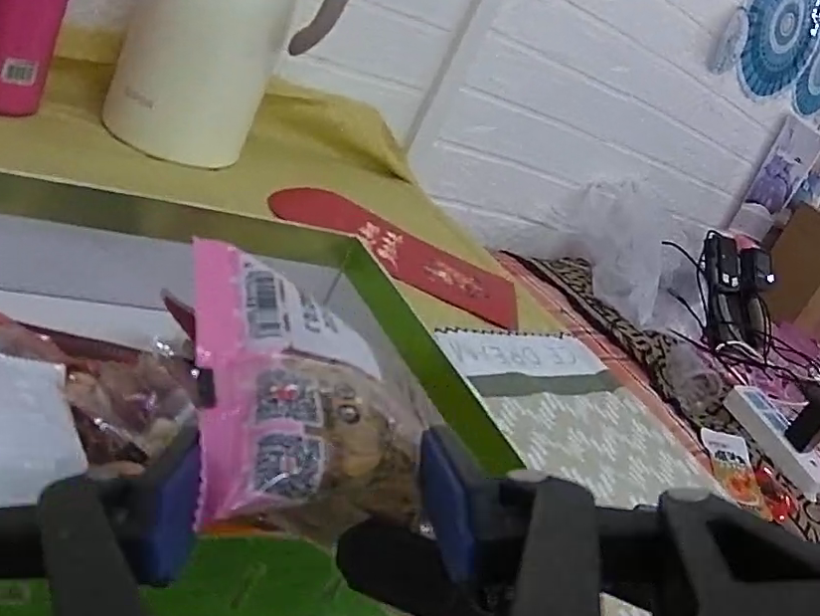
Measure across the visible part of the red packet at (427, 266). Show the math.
Physical span ≈ 22.9 cm
Edges: (277, 192), (517, 311)
Span in pixels = √((517 − 277)² + (311 − 192)²) = 268 px
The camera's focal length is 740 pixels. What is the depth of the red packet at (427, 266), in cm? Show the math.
Depth = focal length × physical span ÷ span in pixels = 740 × 22.9 ÷ 268 = 63.2 cm
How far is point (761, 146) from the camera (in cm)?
127.2
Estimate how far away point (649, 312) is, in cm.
94.3
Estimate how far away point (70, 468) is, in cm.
21.9
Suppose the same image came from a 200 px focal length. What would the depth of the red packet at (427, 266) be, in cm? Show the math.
Depth = focal length × physical span ÷ span in pixels = 200 × 22.9 ÷ 268 = 17.1 cm
